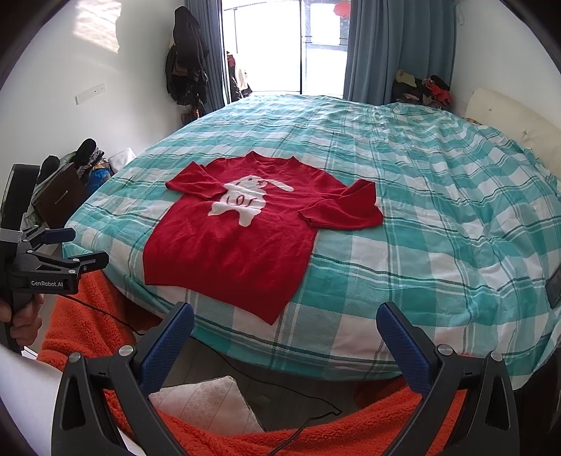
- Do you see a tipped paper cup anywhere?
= No.
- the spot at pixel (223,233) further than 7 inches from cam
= Yes.
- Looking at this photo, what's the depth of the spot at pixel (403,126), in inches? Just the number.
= 39
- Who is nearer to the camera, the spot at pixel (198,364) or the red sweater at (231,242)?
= red sweater at (231,242)
